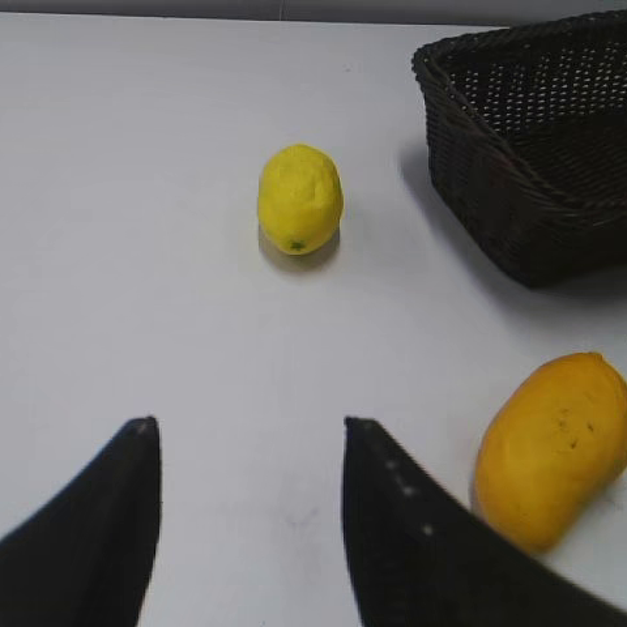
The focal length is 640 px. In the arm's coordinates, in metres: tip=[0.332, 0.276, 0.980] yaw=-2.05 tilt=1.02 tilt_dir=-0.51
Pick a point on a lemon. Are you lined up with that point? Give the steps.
Lemon: pixel (299, 190)
Spot straight below the gripper: below the image
Error right in the image ≈ 0.040 m
Error up in the image ≈ 0.252 m
Image right, in the arm's axes = (cos(yaw), sin(yaw)) = (cos(-2.05), sin(-2.05)) = (-0.461, -0.887)
Image up, in the arm's axes = (-sin(yaw), cos(yaw)) = (0.887, -0.461)
Move = error right × image right + error up × image up = 0.040 × (-0.461, -0.887) + 0.252 × (0.887, -0.461) = (0.205, -0.152) m
Target = tip + move = (0.332, 0.276) + (0.205, -0.152) = (0.537, 0.124) m
Length of the move = √(0.205² + (-0.152)²) = 0.255 m
Lined up (within 0.02 m)? 0.255 ≥ 0.02, so no
